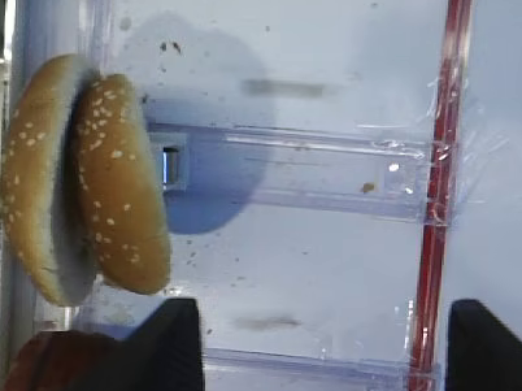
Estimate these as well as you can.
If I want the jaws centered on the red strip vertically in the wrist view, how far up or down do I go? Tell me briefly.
Just 1.0 inches up.
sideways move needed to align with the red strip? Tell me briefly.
Estimate: 2.4 inches right.
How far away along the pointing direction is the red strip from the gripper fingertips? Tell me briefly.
Estimated 7.5 inches.
